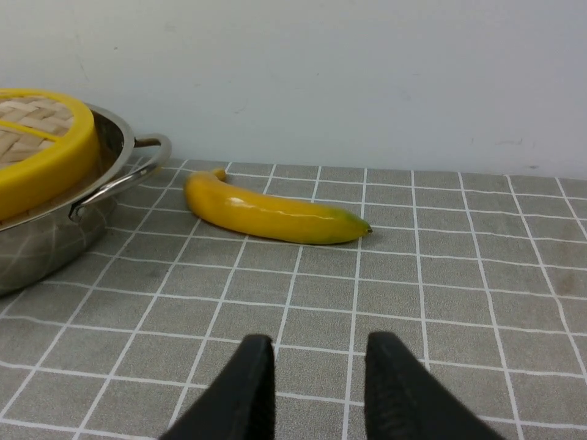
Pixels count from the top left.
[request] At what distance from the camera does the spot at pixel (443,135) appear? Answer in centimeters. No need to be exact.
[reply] 57 centimeters.
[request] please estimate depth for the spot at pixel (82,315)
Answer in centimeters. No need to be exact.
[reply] 38 centimeters.
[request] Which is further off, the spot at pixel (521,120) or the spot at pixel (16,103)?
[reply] The spot at pixel (521,120).
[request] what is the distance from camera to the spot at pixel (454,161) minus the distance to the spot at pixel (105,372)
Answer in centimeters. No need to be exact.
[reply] 24 centimeters.
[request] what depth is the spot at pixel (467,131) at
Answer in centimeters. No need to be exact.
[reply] 56 centimeters.
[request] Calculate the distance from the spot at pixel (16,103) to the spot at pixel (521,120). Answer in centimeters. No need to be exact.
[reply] 46 centimeters.
